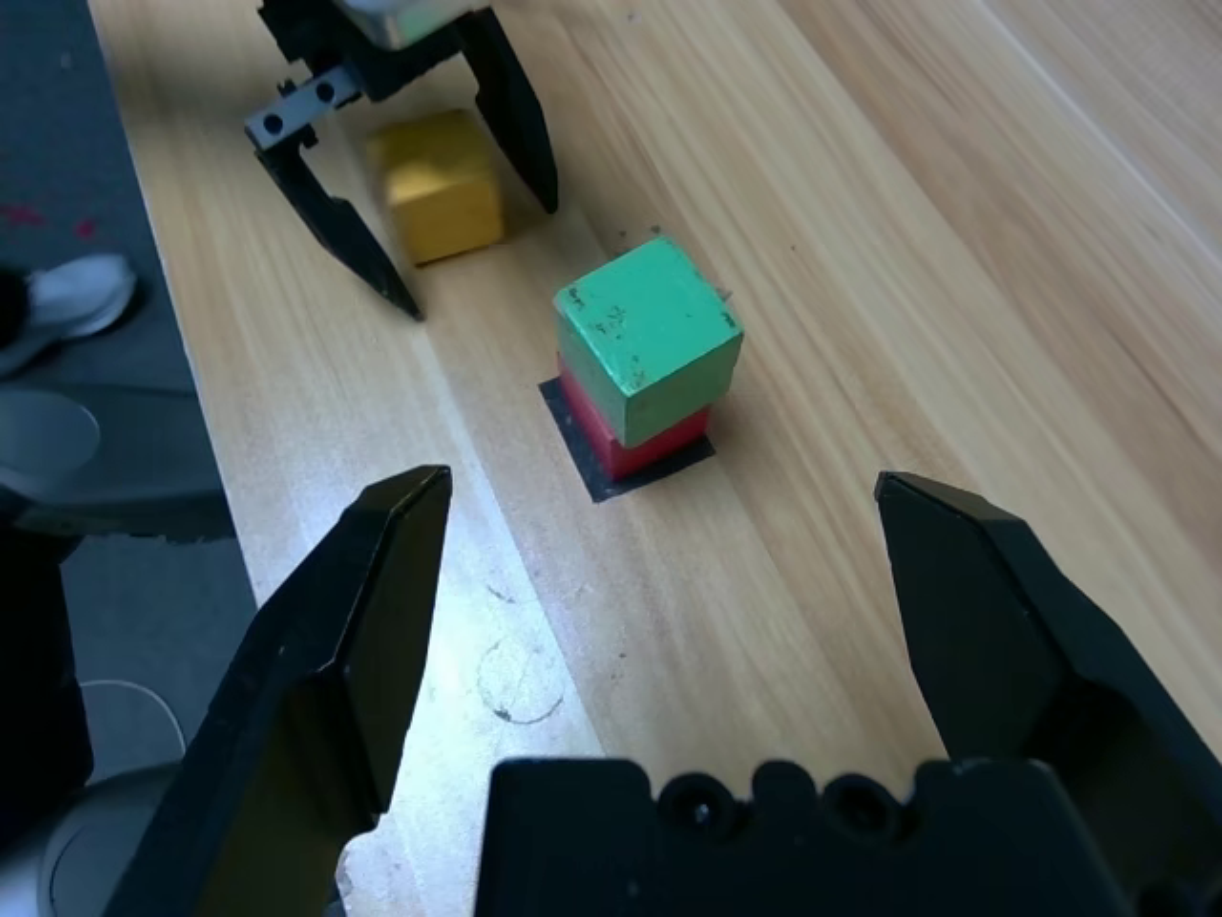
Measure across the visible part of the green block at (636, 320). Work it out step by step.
Actual span ≈ 5.3 cm
Edge pixels: (603, 266), (694, 412)
Span in the image = √((694 − 603)² + (412 − 266)²) = 172 px
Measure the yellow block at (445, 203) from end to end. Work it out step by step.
Actual span ≈ 5.3 cm
Edge pixels: (419, 117), (460, 252)
Span in the image = √((460 − 419)² + (252 − 117)²) = 141 px
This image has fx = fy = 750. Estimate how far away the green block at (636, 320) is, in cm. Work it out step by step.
Depth = focal length × actual span / span in the image = 750 × 5.3 / 172 = 23.1 cm
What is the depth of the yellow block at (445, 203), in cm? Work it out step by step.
Depth = focal length × actual span / span in the image = 750 × 5.3 / 141 = 28.2 cm
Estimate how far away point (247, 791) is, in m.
0.066
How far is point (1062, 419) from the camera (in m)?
0.279
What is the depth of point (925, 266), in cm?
30.7
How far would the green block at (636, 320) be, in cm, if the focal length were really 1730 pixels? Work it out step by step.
Depth = focal length × actual span / span in the image = 1730 × 5.3 / 172 = 53.3 cm
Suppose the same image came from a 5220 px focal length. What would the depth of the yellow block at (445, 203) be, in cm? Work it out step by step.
Depth = focal length × actual span / span in the image = 5220 × 5.3 / 141 = 196.2 cm
